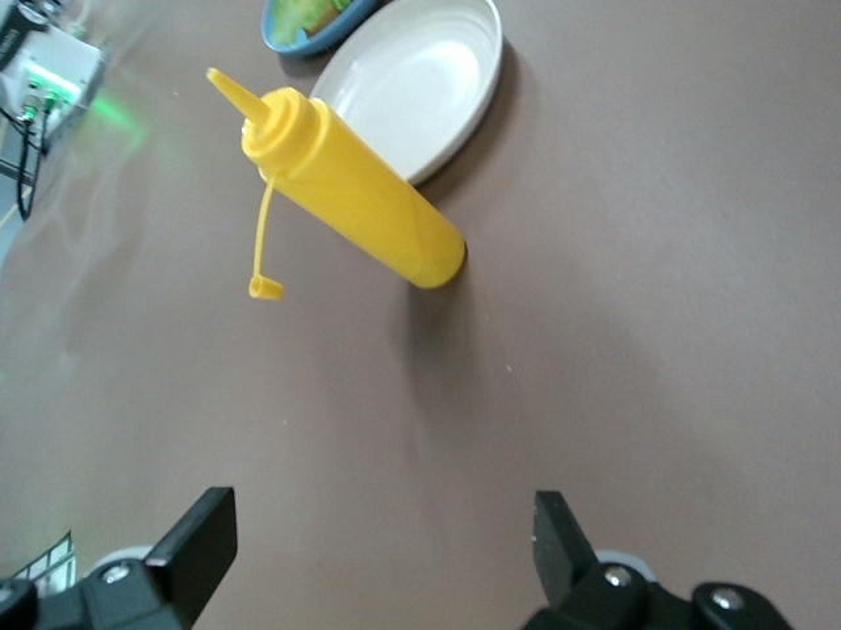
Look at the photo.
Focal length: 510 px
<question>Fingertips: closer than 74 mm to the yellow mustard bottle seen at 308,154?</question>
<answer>Nope.</answer>
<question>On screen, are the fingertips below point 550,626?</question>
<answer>Nope.</answer>
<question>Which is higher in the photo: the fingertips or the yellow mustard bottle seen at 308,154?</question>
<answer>The yellow mustard bottle seen at 308,154.</answer>
